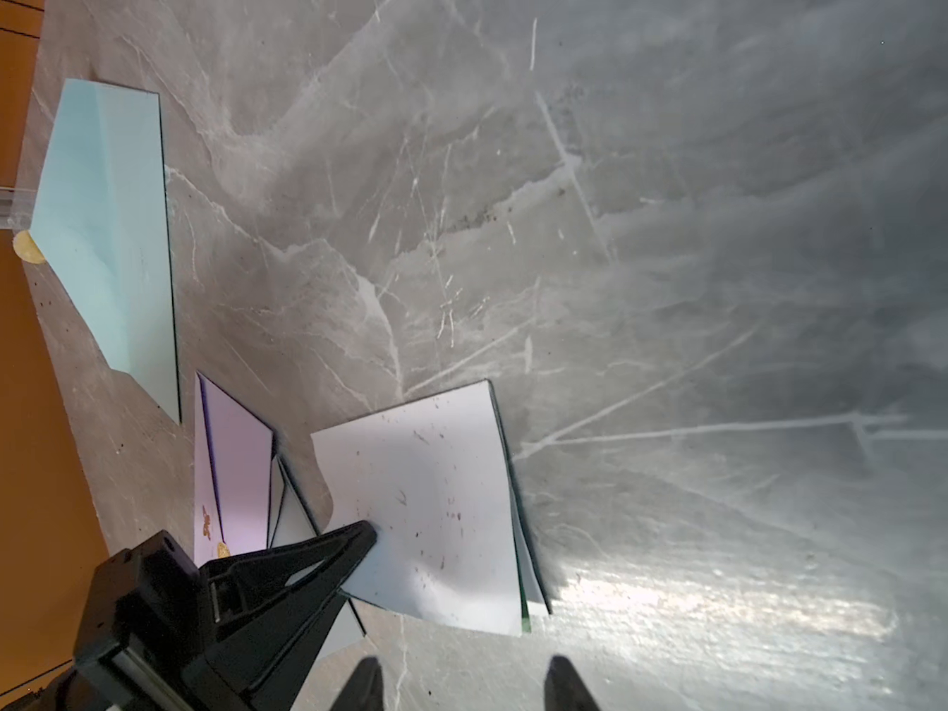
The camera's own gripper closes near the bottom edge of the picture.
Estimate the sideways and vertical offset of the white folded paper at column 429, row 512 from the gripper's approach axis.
Left: 1.7 centimeters, down: 4.2 centimeters
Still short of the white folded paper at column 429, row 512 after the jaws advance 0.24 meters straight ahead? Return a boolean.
False
